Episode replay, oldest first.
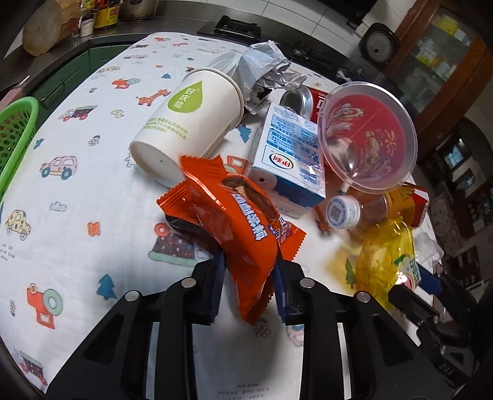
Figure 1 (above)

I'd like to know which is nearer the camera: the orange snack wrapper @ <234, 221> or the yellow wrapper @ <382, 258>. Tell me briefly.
The orange snack wrapper, it seems.
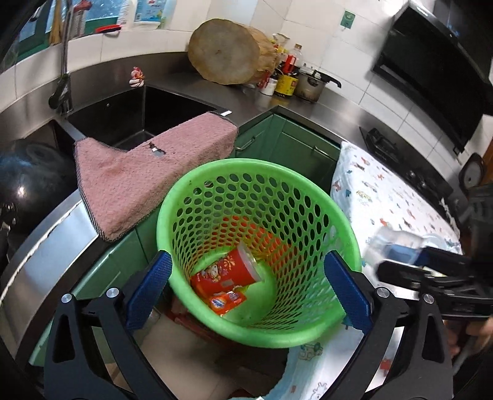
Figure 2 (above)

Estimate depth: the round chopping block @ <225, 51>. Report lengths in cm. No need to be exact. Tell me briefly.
About 60 centimetres.
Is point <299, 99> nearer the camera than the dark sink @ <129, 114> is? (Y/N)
N
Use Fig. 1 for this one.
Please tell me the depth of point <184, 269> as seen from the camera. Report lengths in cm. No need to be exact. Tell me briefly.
12 centimetres.
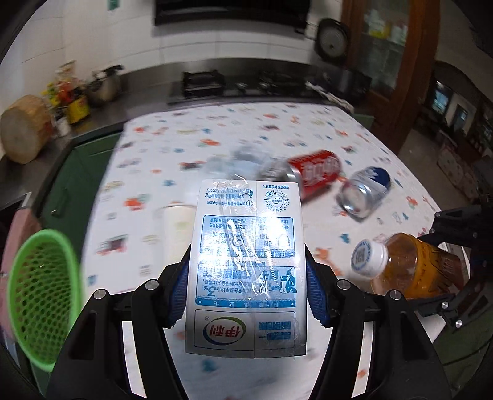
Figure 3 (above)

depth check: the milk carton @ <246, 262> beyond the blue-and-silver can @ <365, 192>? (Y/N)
N
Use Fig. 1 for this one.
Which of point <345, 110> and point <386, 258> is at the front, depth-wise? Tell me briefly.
Point <386, 258> is closest.
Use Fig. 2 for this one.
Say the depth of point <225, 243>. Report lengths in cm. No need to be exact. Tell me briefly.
I'd estimate 42 centimetres.
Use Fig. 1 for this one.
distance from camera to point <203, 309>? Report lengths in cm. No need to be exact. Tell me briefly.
The depth is 7 centimetres.
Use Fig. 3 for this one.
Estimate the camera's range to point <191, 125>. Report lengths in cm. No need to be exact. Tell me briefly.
46 centimetres.
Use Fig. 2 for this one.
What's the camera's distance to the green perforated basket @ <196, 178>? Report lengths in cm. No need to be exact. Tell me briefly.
Somewhere near 25 centimetres.
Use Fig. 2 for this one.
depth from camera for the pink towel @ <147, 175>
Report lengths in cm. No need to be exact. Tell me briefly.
It's roughly 25 centimetres from the lens.
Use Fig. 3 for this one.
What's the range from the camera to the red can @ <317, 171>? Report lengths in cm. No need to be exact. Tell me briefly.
Close to 27 centimetres.
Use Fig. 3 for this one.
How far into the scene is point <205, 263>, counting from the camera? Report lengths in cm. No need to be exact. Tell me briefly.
Approximately 9 centimetres.
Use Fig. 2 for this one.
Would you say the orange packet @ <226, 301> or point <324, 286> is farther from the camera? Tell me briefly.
The orange packet @ <226, 301> lies farther out.
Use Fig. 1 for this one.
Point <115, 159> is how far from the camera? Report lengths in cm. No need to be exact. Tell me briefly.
Point <115, 159> sits about 14 centimetres away.
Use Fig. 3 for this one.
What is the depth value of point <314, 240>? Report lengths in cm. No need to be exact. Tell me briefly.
About 25 centimetres from the camera.
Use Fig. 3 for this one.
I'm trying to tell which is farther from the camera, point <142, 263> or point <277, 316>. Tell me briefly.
Point <142, 263> is the more distant one.
